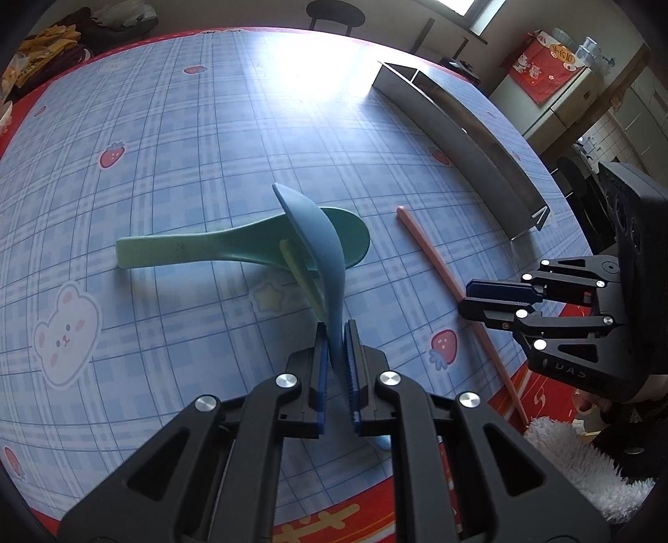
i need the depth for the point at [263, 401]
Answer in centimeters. About 6 centimeters
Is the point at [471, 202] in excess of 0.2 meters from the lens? Yes
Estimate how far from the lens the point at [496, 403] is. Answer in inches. About 6 inches
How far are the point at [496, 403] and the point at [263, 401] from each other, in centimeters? About 19 centimeters
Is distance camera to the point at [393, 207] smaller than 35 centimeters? Yes
